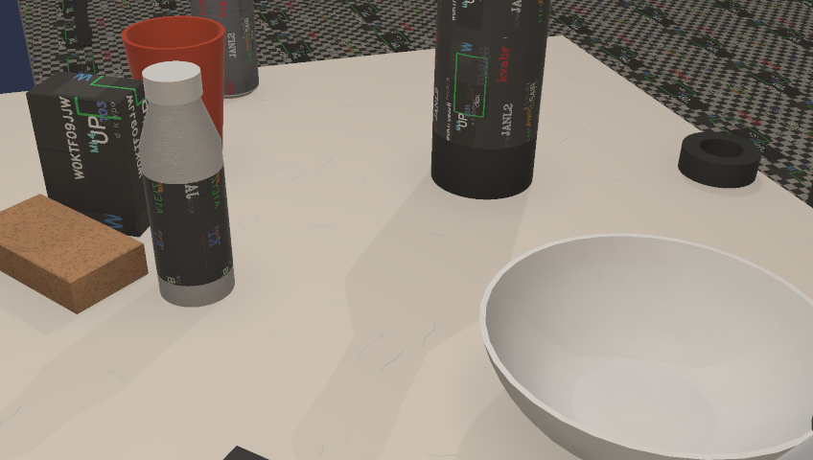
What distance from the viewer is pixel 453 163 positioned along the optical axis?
0.641m

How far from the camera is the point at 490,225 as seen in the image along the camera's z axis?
61.6cm

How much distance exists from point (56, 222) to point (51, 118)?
0.065 metres

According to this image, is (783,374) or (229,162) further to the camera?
(229,162)

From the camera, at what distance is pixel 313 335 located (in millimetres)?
509

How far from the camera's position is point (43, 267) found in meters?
0.522

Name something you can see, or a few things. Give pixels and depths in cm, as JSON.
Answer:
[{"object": "bowl", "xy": [652, 349], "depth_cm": 49.4}]

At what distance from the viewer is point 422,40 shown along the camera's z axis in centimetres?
341.3

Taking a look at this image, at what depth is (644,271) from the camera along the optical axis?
50.4 cm

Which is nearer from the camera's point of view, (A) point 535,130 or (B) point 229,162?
(A) point 535,130

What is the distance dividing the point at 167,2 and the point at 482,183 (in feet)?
11.177

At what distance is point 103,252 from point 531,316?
25.3cm

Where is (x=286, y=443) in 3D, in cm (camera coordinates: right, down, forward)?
(-5.8, 10.3, 43.8)

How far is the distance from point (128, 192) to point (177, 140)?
0.378ft

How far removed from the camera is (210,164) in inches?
19.39

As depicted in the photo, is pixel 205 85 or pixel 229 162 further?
pixel 229 162

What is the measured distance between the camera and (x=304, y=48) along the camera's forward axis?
10.889 feet

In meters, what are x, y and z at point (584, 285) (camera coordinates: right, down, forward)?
(0.098, 0.030, 0.502)
